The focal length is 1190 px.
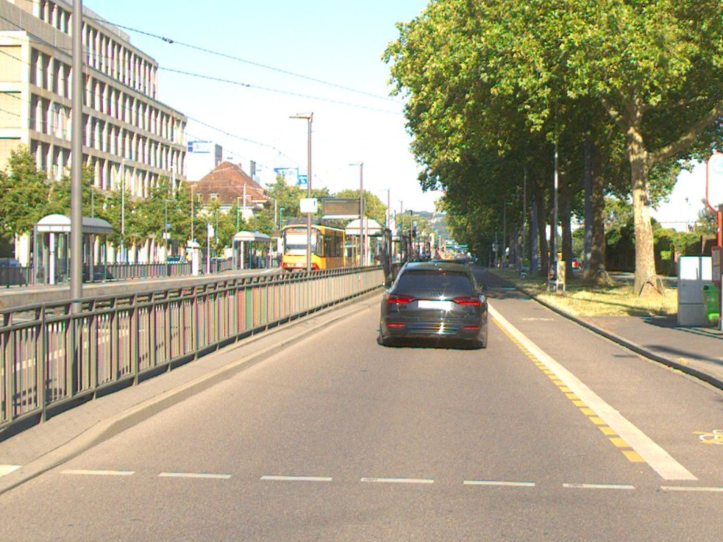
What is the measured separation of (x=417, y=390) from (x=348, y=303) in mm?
21266

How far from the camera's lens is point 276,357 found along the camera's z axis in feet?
58.0

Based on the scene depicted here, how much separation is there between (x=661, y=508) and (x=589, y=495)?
0.55 metres

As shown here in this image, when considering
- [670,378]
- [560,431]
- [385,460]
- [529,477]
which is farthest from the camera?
[670,378]

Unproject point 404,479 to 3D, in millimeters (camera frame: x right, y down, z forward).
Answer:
(301, 1358, 8169)

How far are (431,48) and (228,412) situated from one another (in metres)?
26.5

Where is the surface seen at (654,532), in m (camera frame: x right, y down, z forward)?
(1.63, 1.40, 6.55)

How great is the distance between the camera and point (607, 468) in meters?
8.74

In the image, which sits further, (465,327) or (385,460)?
(465,327)

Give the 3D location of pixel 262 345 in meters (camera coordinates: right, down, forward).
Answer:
(-1.52, 1.09, 18.60)

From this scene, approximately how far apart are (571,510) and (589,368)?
9720 millimetres

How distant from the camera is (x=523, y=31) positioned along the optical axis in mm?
33601

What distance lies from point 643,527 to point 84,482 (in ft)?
11.9

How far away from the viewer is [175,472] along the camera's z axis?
27.5 ft

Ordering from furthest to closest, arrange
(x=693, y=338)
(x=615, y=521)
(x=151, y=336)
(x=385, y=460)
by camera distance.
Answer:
(x=693, y=338)
(x=151, y=336)
(x=385, y=460)
(x=615, y=521)

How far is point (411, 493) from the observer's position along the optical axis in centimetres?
774

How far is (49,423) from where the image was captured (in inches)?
400

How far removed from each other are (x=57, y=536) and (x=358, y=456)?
9.80ft

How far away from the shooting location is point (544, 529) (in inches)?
257

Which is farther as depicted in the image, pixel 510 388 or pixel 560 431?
pixel 510 388

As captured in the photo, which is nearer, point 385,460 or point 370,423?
point 385,460

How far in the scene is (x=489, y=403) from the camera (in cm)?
1257

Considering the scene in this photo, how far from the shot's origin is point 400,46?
40473 mm
